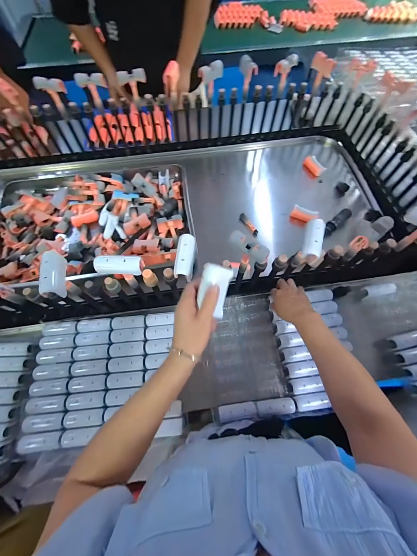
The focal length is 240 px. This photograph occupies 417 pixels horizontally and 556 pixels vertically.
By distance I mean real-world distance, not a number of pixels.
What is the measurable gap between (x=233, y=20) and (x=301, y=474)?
2.097 meters

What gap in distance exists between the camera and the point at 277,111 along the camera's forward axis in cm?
81.0

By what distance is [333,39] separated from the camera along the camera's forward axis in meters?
1.547

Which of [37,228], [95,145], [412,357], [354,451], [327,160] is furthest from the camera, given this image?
[327,160]

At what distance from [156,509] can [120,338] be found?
369 millimetres

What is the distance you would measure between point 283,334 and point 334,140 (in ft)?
2.500

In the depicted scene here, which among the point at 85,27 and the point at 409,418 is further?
the point at 85,27

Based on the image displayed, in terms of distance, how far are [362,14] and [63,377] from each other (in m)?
2.399

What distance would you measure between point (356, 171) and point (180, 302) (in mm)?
835

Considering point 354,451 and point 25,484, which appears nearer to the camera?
point 354,451

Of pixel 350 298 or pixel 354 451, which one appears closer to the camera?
pixel 354 451

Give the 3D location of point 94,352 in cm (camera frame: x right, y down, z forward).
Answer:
(-25.7, 16.6, 54.6)

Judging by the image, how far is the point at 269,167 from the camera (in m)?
1.098

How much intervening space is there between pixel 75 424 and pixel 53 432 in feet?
0.140

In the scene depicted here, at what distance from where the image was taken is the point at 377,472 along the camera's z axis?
0.249 metres

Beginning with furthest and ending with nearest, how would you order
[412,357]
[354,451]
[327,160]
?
[327,160] > [412,357] > [354,451]

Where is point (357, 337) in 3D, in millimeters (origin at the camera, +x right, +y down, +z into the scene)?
(370, 146, 612)

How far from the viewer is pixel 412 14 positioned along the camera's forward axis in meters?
1.377

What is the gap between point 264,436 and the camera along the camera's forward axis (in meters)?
0.420

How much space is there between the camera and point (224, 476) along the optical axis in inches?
10.06

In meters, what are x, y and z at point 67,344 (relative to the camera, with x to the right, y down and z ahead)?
(-0.325, 0.151, 0.553)

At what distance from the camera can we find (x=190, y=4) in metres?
0.751

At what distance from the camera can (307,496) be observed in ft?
0.748
